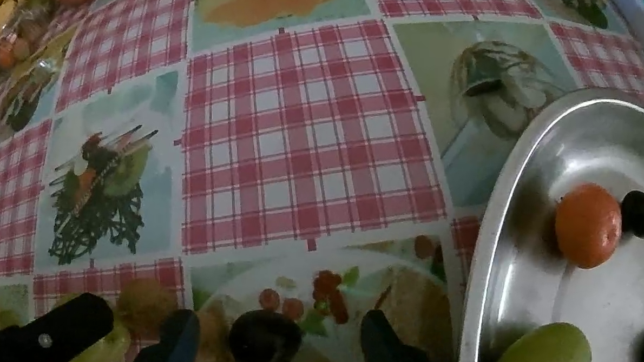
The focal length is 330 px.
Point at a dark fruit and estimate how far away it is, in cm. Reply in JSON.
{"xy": [265, 339], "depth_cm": 11.6}
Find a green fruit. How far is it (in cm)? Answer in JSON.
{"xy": [550, 359], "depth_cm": 8.0}
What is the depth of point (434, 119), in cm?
13.9
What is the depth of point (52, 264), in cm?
17.3
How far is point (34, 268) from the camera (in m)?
0.177
